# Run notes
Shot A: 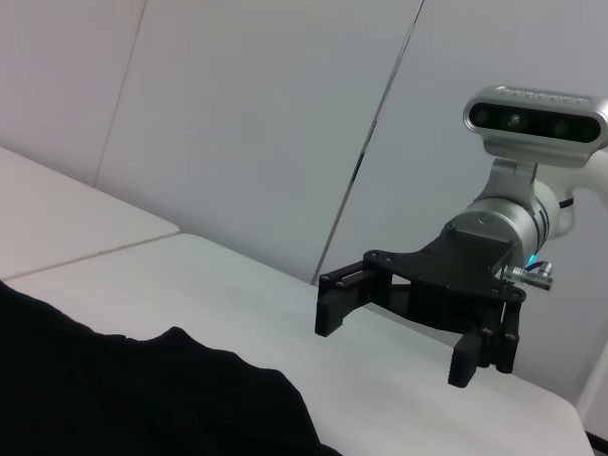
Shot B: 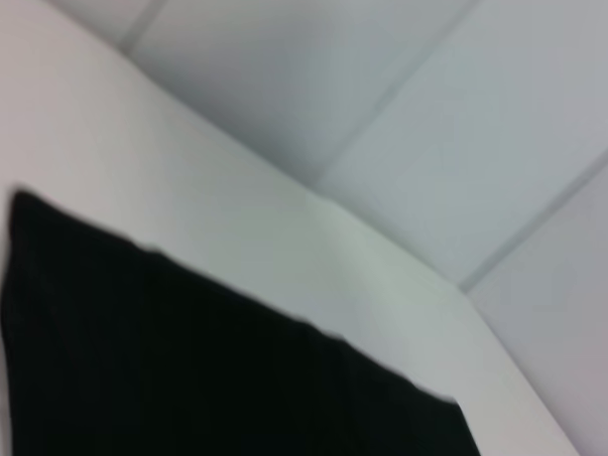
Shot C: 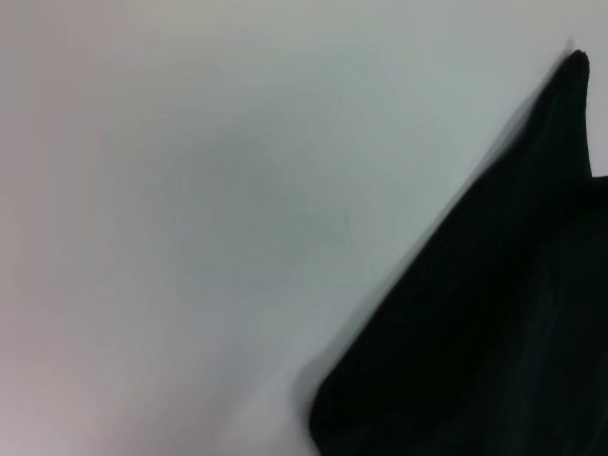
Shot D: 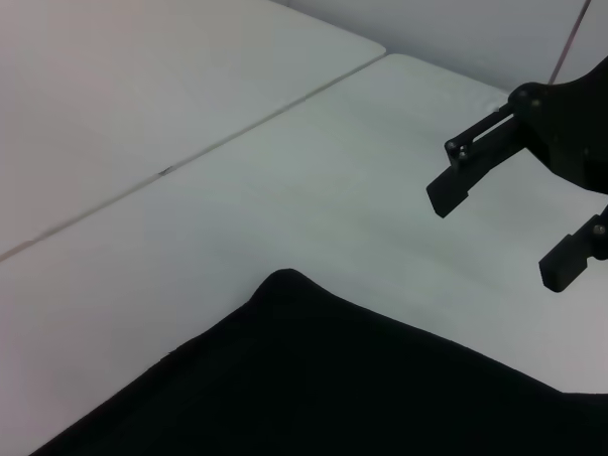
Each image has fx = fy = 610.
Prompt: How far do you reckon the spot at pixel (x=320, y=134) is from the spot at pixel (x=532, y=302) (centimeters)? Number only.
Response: 24.4

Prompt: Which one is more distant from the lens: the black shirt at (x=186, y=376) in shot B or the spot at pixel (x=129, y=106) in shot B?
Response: spot at pixel (x=129, y=106) in shot B

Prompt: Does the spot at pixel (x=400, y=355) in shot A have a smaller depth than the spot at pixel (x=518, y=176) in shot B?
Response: Yes.

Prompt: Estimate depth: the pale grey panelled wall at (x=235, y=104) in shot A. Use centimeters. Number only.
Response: 86.4

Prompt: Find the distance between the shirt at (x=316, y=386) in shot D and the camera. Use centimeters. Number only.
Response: 31.4

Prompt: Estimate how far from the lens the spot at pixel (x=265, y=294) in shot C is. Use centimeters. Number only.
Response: 15.3

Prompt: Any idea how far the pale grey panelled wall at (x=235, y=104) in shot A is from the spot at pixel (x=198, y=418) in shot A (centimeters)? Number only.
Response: 52.9

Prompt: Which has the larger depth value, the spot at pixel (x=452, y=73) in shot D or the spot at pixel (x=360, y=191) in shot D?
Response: spot at pixel (x=452, y=73) in shot D

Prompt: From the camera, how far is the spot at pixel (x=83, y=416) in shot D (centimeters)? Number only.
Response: 28.6

